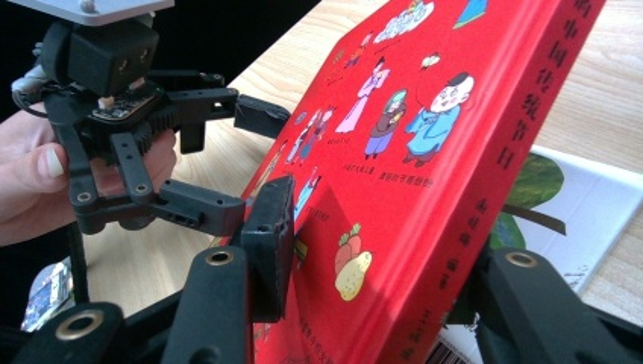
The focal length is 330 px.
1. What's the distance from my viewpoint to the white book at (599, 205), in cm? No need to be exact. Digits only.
15
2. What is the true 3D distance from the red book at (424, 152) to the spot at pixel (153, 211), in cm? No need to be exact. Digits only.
14
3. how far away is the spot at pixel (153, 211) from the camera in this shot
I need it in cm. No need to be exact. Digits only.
16
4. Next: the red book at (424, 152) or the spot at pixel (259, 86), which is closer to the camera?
red book at (424, 152)
